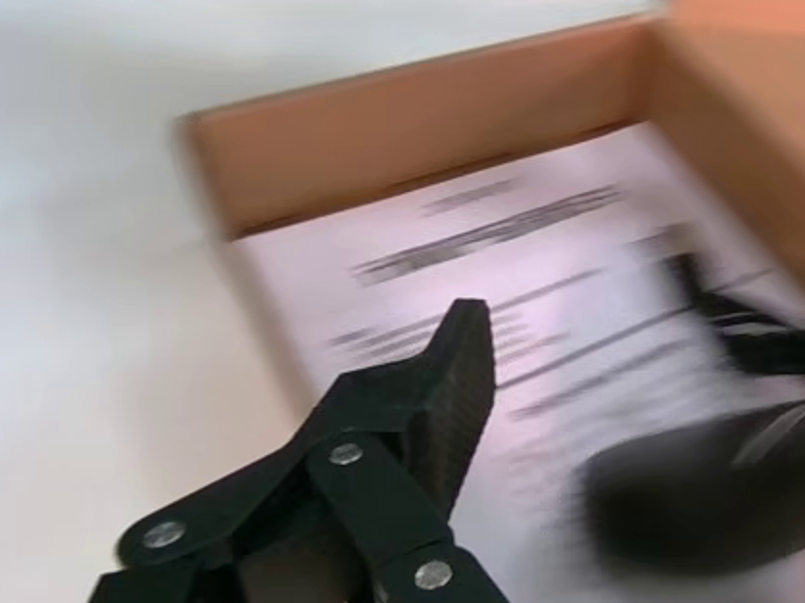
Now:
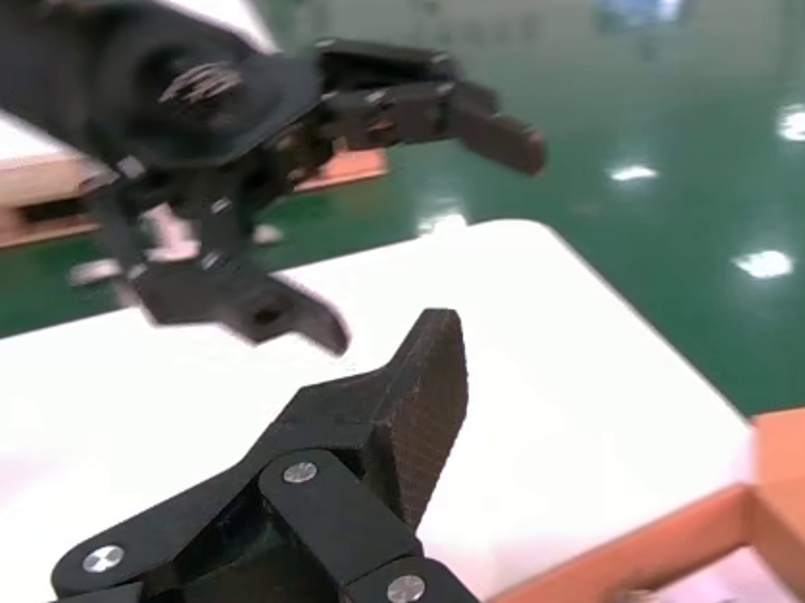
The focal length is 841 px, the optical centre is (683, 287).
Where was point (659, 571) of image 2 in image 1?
[503, 139]
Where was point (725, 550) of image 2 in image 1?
[606, 125]
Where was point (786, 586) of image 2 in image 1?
[694, 178]
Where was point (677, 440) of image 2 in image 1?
[538, 0]
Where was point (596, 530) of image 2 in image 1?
hidden
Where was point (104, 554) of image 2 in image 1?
on the gripper
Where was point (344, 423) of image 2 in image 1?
on the gripper
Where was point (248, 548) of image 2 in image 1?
on the gripper
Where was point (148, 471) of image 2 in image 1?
out of view
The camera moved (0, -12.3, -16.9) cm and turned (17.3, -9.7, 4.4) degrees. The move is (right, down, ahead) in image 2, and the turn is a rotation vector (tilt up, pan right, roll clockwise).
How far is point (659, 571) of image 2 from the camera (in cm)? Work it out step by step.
In image 1: (503, 139)
Lens distortion: small
Without the rotation = (503, 139) rotated by (-17.3, 9.7, -4.4) degrees = (649, 404)
Parallax in y = 404 - 571 = -167 px
Pixels from centre = 404 - 287 = 117 px
Depth = (focal length · move down - pixels from centre · move ahead) / parallax = (841 · (-12.3) - 117 · (-16.9)) / (-167) = (-10344.3 - (-1977.3)) / (-167) = -8367 / (-167) = 50.1 cm
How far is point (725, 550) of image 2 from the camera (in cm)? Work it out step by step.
In image 1: (606, 125)
Lens distortion: small
Without the rotation = (606, 125) rotated by (-17.3, 9.7, -4.4) degrees = (747, 383)
Parallax in y = 383 - 550 = -167 px
Pixels from centre = 383 - 287 = 96 px
Depth = (focal length · move down - pixels from centre · move ahead) / parallax = (841 · (-12.3) - 96 · (-16.9)) / (-167) = (-10344.3 - (-1622.4)) / (-167) = -8721.9 / (-167) = 52.2 cm
